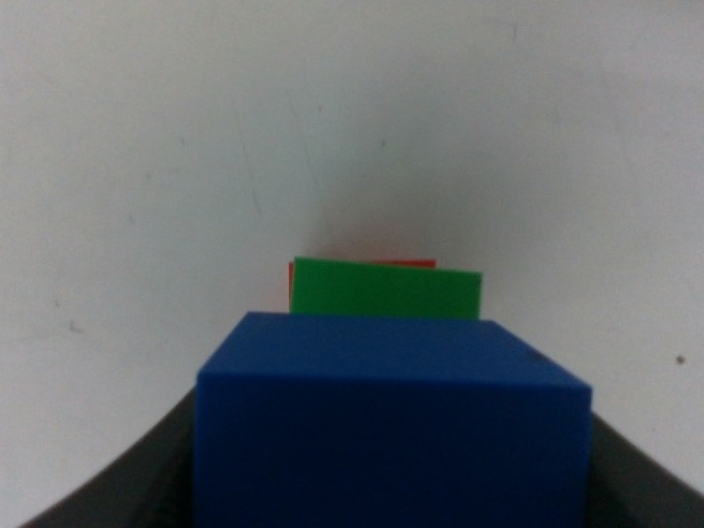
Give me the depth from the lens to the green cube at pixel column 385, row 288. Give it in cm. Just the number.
17.8
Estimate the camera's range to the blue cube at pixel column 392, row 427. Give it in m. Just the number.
0.094
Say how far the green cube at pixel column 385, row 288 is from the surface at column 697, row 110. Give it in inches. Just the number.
7.7
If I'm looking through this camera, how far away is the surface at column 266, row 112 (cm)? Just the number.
27.2
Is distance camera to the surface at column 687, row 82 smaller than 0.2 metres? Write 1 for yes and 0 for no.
0
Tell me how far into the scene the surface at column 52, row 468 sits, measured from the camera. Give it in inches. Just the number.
9.8
